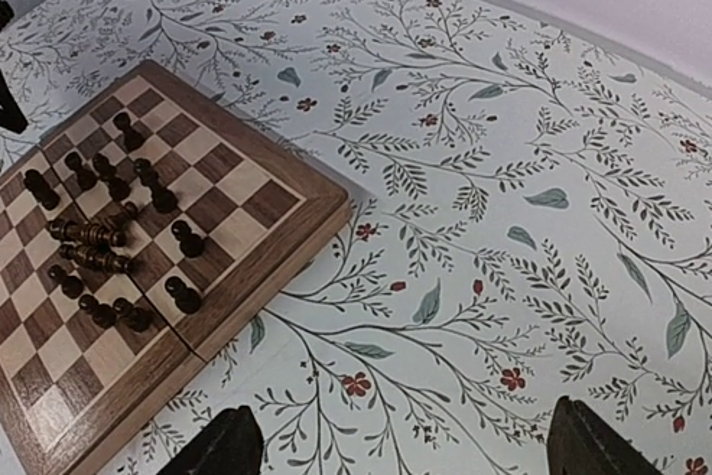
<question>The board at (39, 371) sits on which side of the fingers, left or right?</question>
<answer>left</answer>
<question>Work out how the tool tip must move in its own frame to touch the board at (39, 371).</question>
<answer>23.4 cm left, 13.2 cm down and 10.9 cm forward</answer>
